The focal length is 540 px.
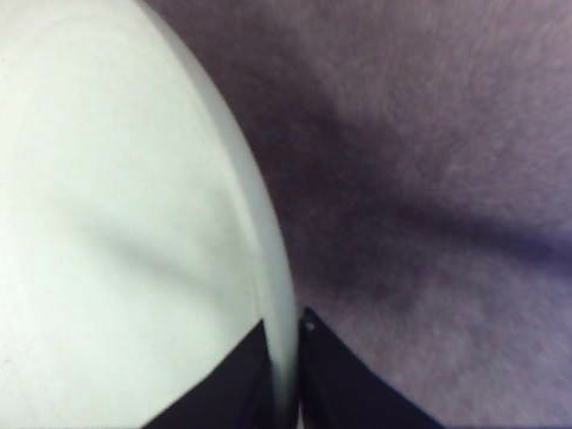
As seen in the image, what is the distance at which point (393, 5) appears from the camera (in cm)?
17.6

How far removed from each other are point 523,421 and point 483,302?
1.49 inches

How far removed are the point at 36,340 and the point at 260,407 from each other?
0.155 metres

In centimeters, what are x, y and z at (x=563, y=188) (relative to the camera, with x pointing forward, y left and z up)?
(15.6, -8.0, 0.8)

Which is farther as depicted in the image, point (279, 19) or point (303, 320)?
point (279, 19)

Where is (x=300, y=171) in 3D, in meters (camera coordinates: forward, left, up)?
(0.196, -0.005, 0.016)

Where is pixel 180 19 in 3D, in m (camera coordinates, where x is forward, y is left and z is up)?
(0.216, 0.042, 0.078)

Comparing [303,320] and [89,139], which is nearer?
[303,320]

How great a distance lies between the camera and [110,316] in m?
0.194

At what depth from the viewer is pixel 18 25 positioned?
167 mm

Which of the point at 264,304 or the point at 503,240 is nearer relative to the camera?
the point at 264,304

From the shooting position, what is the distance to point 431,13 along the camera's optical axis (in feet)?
0.560

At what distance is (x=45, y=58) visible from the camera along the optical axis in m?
0.172

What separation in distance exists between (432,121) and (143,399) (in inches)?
5.26

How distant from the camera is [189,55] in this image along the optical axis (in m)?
0.107

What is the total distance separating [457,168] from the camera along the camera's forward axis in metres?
0.170

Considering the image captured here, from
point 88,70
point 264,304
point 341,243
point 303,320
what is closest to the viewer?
point 264,304

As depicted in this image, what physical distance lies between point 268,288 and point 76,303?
12.9cm

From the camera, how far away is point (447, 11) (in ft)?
0.552

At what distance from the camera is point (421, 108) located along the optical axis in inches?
6.83

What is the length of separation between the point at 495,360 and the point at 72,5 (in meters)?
0.162

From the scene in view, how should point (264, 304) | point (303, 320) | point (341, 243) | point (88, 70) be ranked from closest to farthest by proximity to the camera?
point (264, 304) < point (303, 320) < point (88, 70) < point (341, 243)

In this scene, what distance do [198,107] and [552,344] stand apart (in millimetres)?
127
